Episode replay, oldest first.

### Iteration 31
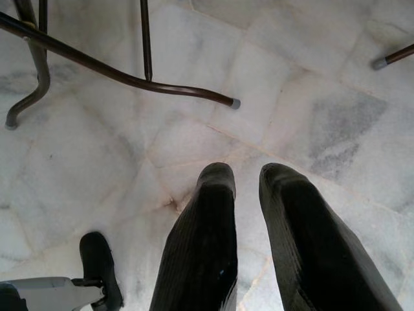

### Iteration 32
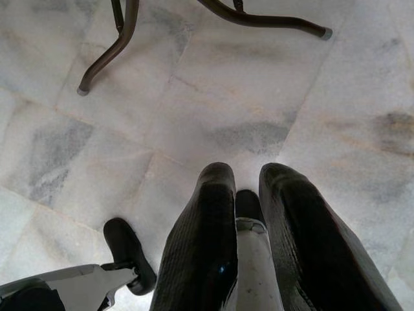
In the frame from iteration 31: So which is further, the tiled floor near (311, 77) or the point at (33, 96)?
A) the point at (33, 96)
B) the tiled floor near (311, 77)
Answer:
B
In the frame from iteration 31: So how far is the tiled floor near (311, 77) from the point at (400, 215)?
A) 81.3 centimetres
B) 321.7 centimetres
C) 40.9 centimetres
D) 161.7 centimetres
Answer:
C
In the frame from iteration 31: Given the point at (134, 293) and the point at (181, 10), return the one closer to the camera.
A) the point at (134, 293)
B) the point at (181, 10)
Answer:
A
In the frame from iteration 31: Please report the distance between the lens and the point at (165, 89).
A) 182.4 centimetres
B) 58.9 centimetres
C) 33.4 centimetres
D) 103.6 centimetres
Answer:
B
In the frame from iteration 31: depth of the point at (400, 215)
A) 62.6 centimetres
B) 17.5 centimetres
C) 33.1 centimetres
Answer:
A
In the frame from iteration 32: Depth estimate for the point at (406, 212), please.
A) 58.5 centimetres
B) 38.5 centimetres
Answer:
A
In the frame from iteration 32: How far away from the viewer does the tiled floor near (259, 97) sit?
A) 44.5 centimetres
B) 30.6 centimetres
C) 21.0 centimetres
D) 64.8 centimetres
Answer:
D
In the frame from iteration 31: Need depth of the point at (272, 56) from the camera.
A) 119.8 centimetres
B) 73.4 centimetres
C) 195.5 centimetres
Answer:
B
